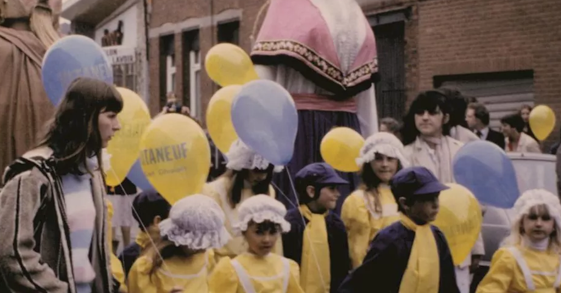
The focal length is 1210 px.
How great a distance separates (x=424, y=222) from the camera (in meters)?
6.18

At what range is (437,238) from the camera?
621 cm

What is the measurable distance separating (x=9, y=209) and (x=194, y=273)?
1704mm

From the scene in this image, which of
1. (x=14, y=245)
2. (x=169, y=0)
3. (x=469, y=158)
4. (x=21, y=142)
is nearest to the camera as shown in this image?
(x=14, y=245)

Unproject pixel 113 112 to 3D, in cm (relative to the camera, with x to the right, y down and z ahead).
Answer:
(-65, -13, 468)

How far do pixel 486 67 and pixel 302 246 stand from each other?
34.2 feet

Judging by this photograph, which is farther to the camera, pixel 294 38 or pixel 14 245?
pixel 294 38

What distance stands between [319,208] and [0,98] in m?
1.93

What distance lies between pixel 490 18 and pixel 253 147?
10.7 metres

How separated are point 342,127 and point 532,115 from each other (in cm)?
610

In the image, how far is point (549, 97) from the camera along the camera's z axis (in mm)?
15669

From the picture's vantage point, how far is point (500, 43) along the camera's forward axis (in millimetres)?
16518

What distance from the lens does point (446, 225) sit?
678cm

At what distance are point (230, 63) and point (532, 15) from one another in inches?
349

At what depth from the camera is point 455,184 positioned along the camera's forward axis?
709cm

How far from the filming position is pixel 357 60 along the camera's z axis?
301 inches

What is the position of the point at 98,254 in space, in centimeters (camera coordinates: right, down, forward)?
(-71, 42, 472)

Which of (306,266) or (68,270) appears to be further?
(306,266)

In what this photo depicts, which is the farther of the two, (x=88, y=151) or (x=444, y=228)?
(x=444, y=228)

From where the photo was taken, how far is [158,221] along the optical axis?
6.69 m

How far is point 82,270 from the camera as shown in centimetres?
460

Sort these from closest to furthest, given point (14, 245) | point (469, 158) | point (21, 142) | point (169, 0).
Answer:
point (14, 245) → point (21, 142) → point (469, 158) → point (169, 0)

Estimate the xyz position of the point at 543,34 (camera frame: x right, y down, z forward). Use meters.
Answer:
(3.41, -1.45, 15.75)
